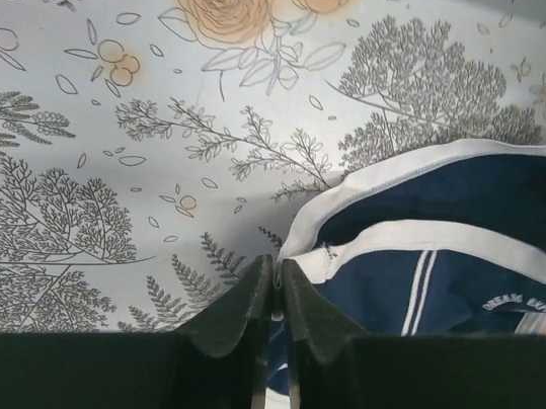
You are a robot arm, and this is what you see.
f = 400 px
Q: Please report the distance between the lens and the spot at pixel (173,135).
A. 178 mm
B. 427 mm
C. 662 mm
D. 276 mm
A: A
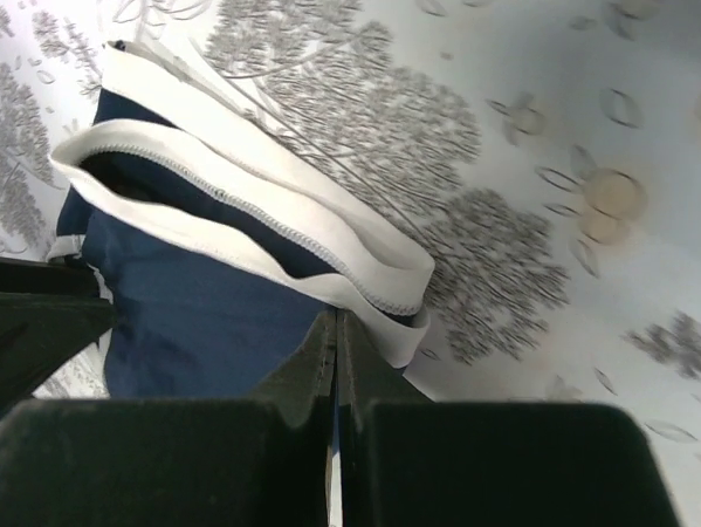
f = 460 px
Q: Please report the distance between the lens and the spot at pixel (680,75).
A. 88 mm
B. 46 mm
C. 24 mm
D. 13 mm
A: A
